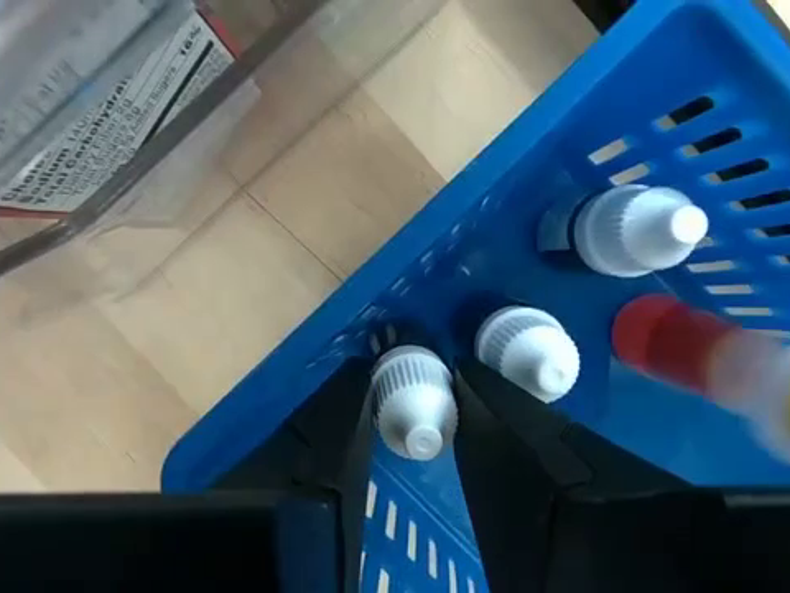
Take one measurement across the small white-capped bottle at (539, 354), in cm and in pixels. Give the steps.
Physical span ≈ 2.1 cm
Endpoints: (487, 319), (576, 379)
Apparent span = √((576 − 487)² + (379 − 319)²) = 107 px
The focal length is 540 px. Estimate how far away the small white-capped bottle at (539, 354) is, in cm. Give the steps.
Distance from the camera = focal length × physical span / apparent span = 540 × 2.1 / 107 = 10.6 cm
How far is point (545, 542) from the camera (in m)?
0.063
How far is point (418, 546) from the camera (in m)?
0.132
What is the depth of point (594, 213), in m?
0.109
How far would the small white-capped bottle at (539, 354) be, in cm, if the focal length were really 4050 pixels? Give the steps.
Distance from the camera = focal length × physical span / apparent span = 4050 × 2.1 / 107 = 79.5 cm
